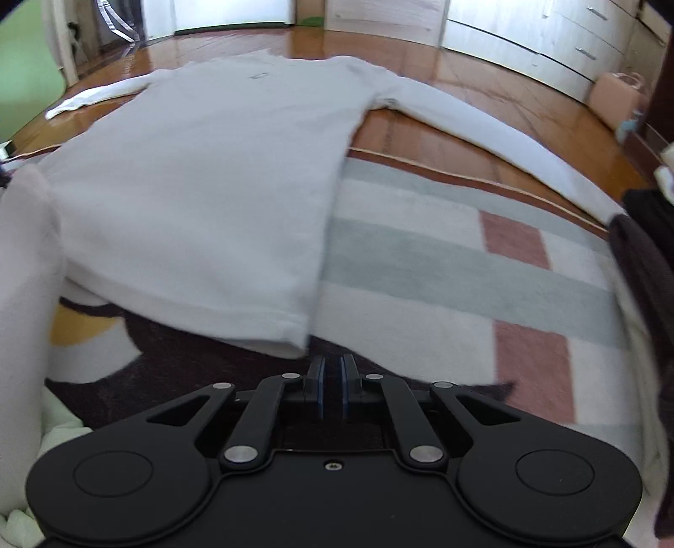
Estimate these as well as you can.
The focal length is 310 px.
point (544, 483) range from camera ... 0.041 meters
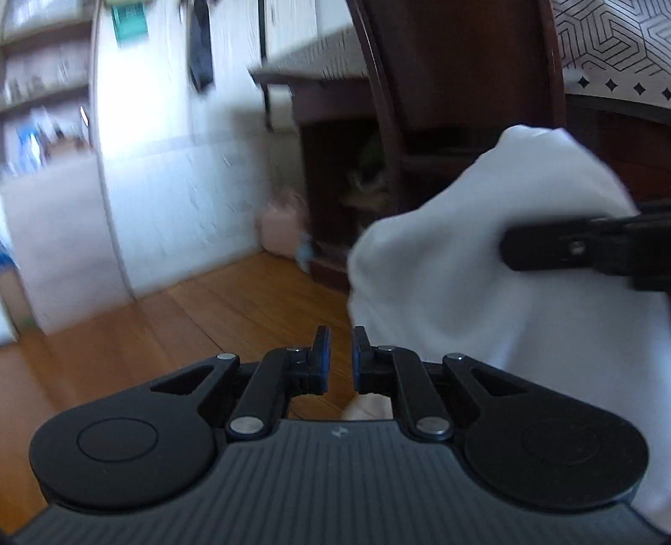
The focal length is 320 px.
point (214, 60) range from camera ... 1.051 meters
